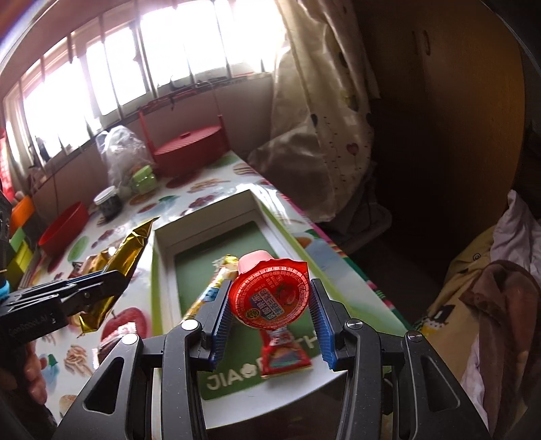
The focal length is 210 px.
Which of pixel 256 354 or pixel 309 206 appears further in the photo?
pixel 309 206

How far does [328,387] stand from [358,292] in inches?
3.52

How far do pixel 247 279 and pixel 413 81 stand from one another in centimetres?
82.0

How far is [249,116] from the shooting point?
0.70 meters

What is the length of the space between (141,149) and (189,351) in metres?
0.59

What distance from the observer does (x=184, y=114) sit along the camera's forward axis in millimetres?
592

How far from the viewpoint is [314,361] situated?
13.3 cm

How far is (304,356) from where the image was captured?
0.429 feet

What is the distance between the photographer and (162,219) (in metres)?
0.34

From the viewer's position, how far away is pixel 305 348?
142 millimetres

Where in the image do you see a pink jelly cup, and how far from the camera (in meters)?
(268, 292), 0.104 meters

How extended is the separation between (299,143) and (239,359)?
24.42 inches

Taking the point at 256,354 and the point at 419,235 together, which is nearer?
the point at 256,354

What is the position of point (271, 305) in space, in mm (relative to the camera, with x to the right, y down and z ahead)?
(1, 40, 108)

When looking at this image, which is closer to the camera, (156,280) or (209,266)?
(156,280)

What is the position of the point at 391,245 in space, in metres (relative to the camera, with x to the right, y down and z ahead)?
(0.600, 0.077, 0.903)

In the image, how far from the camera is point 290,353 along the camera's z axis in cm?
13.0

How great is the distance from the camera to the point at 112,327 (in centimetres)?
18.1
